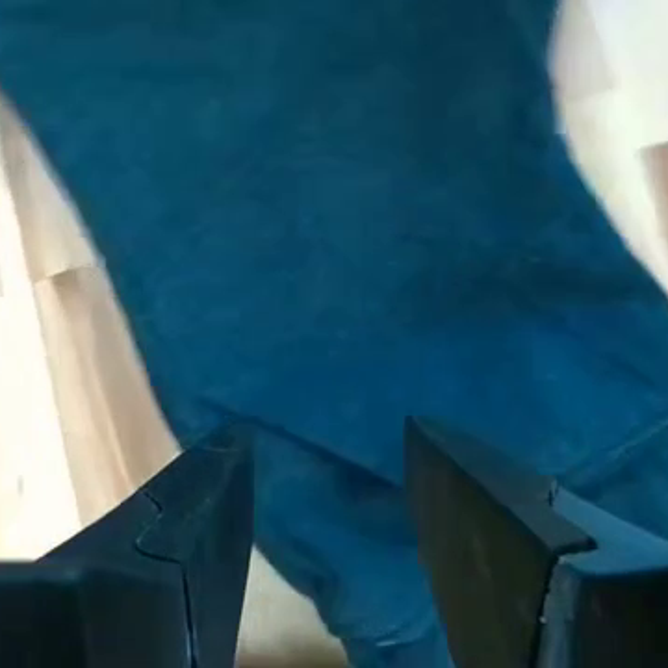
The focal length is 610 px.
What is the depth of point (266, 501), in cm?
19.4
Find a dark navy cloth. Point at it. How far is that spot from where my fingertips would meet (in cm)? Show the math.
Where the fingertips would meet: at (333, 440), depth ≈ 10.9 cm
Dark navy cloth: at (373, 269), depth ≈ 20.4 cm
Ahead = object depth - fingertip depth = 20.4 - 10.9 = 9.5 cm
Right of the fingertips ≈ 2.3 cm
Down from the fingertips ≈ -4.1 cm
Straight-line distance = sqrt(ahead^2 + right^2 + down^2) = sqrt(9.5^2 + 2.3^2 + (-4.1)^2) = 10.6 cm
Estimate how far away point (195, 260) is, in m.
0.214
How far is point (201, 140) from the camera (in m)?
0.217
